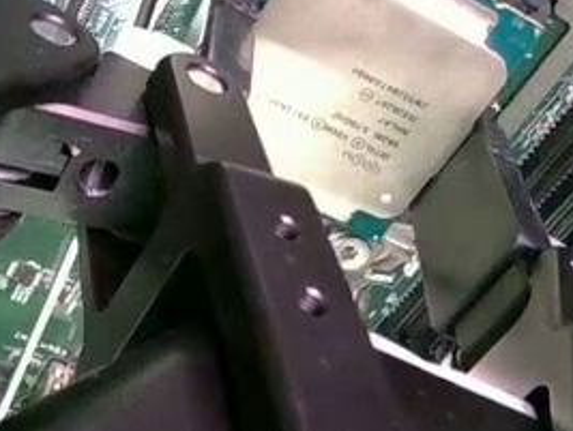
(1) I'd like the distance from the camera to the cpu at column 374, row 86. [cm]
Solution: Somewhere near 14.7 centimeters.
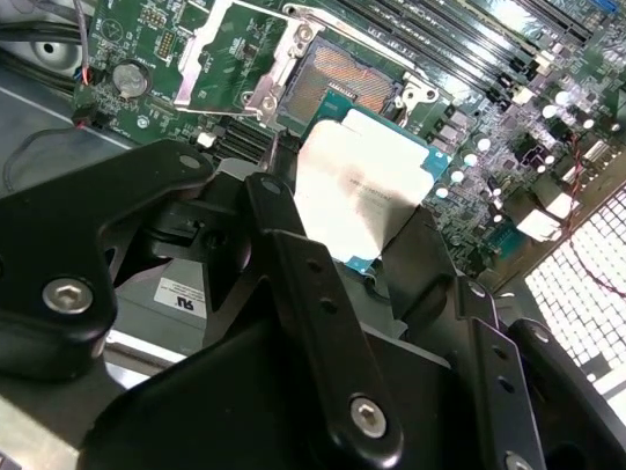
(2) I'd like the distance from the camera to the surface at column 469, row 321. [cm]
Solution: Somewhere near 10.4 centimeters.
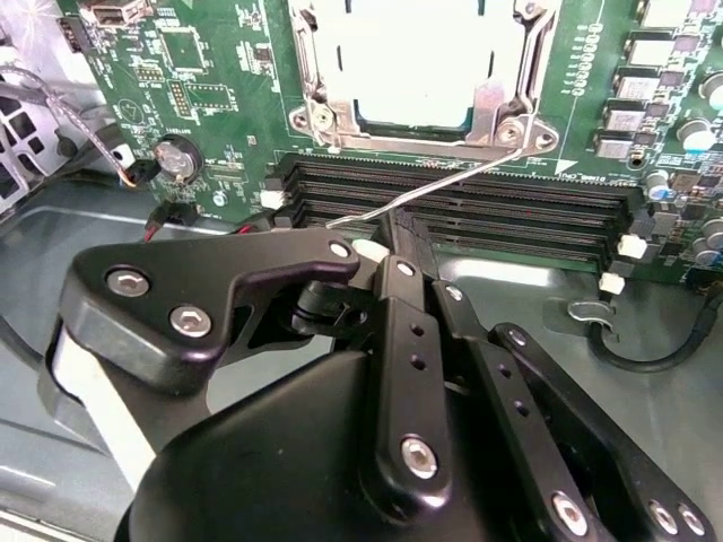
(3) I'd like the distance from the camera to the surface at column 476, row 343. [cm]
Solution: Somewhere near 10.1 centimeters.
